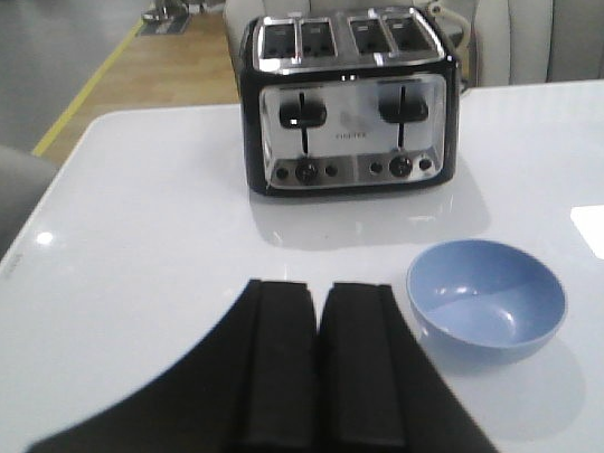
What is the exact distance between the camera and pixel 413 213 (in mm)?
665

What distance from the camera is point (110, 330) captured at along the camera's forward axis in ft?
1.822

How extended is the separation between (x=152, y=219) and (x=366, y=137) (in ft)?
0.935

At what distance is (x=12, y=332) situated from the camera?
1.847 ft

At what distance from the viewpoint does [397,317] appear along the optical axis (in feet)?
0.337

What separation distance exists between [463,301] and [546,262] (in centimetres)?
11.7

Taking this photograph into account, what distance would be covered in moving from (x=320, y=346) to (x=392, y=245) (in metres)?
0.530

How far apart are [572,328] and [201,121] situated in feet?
2.082

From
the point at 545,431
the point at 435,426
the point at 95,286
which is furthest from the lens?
the point at 95,286

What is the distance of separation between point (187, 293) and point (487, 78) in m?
0.972

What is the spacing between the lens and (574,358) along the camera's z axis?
0.483 metres

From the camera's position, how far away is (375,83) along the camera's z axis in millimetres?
602

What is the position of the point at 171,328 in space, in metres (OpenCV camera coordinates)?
(-0.127, 0.099, 0.550)

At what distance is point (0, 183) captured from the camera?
75.4 cm

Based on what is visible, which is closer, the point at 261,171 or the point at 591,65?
the point at 261,171

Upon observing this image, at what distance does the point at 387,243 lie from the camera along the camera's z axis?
625 mm

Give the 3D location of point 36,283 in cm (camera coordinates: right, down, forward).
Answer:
(-28.9, 6.1, 61.8)

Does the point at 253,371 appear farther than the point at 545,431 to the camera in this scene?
No

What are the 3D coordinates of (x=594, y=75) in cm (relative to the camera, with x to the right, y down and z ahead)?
(71.3, -36.8, 130.6)

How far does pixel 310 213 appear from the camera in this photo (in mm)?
680

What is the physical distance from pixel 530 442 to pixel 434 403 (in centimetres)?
40.5

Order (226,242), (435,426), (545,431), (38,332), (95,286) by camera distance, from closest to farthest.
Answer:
(435,426), (545,431), (38,332), (95,286), (226,242)
